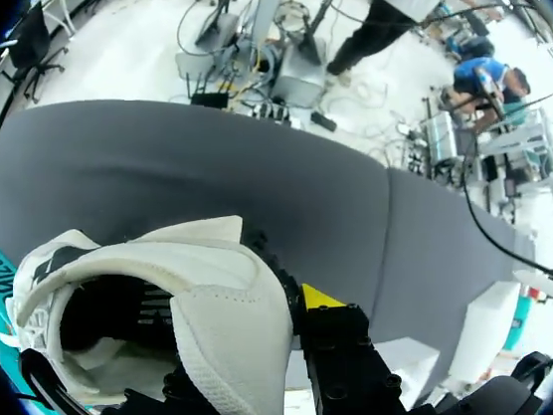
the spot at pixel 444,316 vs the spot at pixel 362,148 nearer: The spot at pixel 444,316
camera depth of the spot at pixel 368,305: 0.326 m
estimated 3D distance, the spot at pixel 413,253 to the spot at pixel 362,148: 1.067 m
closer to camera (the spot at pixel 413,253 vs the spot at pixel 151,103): The spot at pixel 151,103
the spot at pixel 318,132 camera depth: 1.181 m
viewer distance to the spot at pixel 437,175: 1.297 m
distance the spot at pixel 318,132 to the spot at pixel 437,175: 1.043 m
